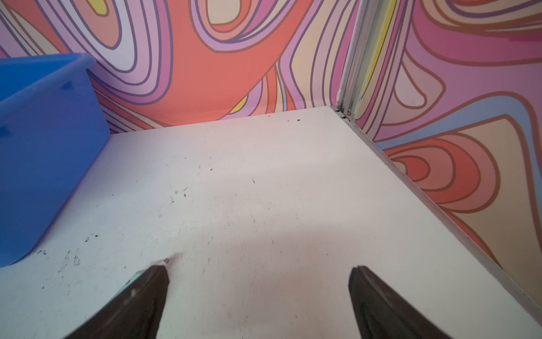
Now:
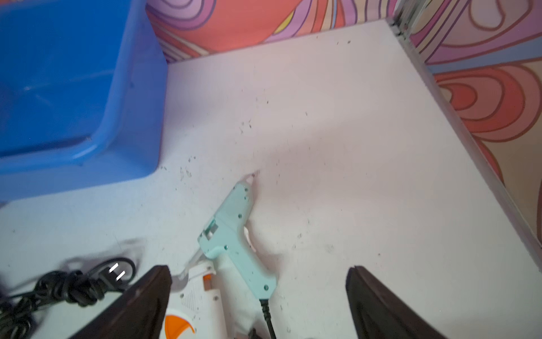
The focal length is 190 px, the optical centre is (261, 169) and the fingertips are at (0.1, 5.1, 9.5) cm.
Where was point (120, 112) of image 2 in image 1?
out of view
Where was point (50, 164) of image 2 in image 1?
out of view
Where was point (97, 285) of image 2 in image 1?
out of view
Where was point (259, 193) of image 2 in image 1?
[173, 289]
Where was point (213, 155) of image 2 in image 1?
[124, 232]
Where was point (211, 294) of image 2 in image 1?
out of view
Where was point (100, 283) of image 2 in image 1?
out of view
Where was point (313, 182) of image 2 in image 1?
[255, 269]
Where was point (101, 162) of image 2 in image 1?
out of view
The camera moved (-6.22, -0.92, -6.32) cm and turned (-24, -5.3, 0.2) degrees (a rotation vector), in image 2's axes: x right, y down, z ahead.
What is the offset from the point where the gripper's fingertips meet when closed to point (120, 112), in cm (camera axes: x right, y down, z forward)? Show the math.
Match in image 1: out of view, so can't triangulate
Estimated depth ≈ 20.7 cm
Right of the camera ≈ -15.4 cm
Down from the camera ≈ -5.8 cm
From the fingertips = (right, down, depth) − fingertips = (-15.4, -5.8, 20.7) − (0.1, 5.1, 9.5) = (-15.5, -10.9, 11.2) cm
Would closing now pinch that exact spot? no
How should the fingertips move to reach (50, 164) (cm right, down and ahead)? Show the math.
Match in image 1: out of view, so can't triangulate
Estimated depth ≈ 19.0 cm
Right of the camera = (x − centre x) × depth / focal length = (50 − 261) × 19.0 / 190 = -21.1 cm
Down from the camera = (y − centre y) × depth / focal length = (164 − 169) × 19.0 / 190 = -0.5 cm
From the fingertips = (right, down, depth) − fingertips = (-21.1, -0.5, 19.0) − (0.1, 5.1, 9.5) = (-21.2, -5.6, 9.5) cm
Would closing now pinch that exact spot? no
